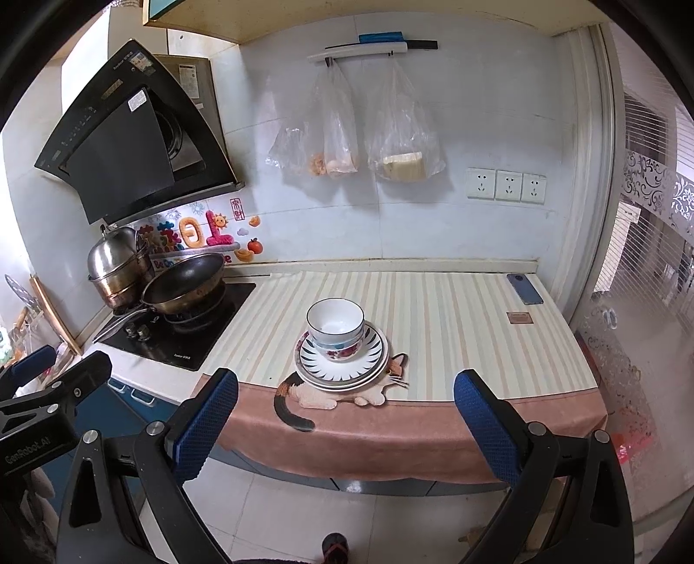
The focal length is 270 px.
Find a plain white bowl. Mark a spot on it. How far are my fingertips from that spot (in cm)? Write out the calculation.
Where the fingertips would meet: pixel (347, 367), depth ≈ 12.9 cm
Plain white bowl: pixel (336, 320), depth ≈ 56.2 cm
Forward = object depth - fingertip depth = 56.2 - 12.9 = 43.3 cm
Right of the fingertips ≈ -2.0 cm
Down from the fingertips ≈ 1.9 cm
Distance = √(forward² + right² + down²) = √(43.3² + (-2.0)² + 1.9²) = 43.4 cm
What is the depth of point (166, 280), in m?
0.785
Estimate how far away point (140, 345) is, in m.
0.696
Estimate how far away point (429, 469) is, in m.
0.460
